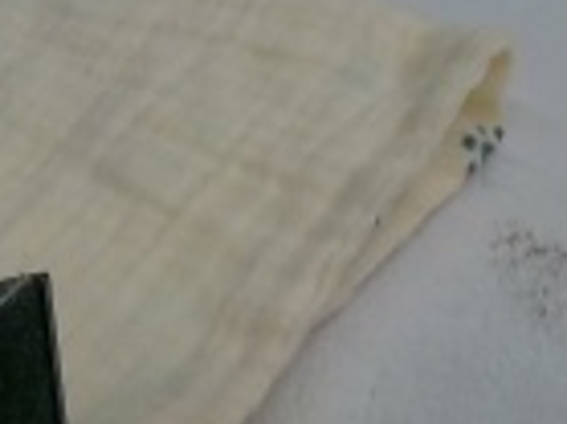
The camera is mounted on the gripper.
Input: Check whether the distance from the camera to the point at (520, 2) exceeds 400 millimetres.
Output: Nope
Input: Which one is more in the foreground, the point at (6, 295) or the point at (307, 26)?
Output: The point at (6, 295)
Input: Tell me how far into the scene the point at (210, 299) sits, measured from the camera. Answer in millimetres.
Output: 175 millimetres
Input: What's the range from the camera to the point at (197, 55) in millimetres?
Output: 225 millimetres
